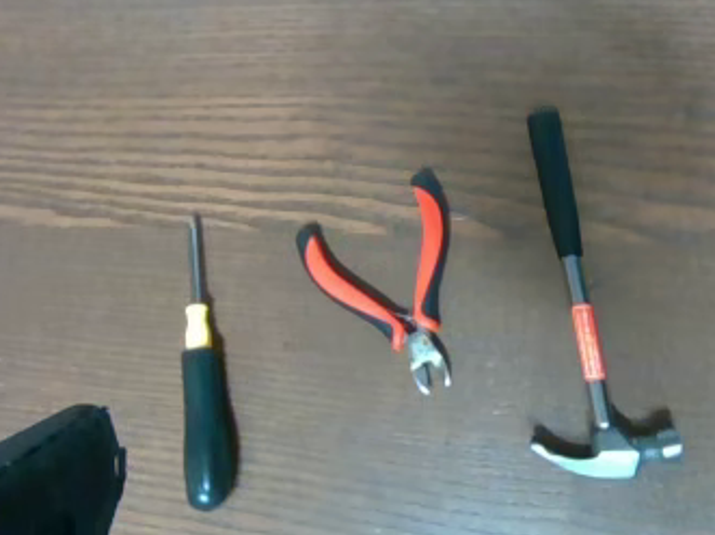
Would a block dropped immediately to the image-left of the hammer seen at (625, 443) crowd the space between the hammer seen at (625, 443) and the pliers seen at (409, 328)?
Yes.
To keep a tool well away from the hammer seen at (625, 443), on which side of the pliers seen at (409, 328) should it wait, right or left in the image?
Left.
If this picture were projected onto a screen, which side would the screwdriver seen at (208, 432) be on for the audience in front: left or right?
Left.
Moving your eyes upward from the bottom of the picture, which do you hit first: the pliers seen at (409, 328) or the screwdriver seen at (208, 432)?
The screwdriver.
With y measured downward from the top of the image, whose center has the lower y number, the screwdriver seen at (208, 432) or the pliers seen at (409, 328)?
The pliers.
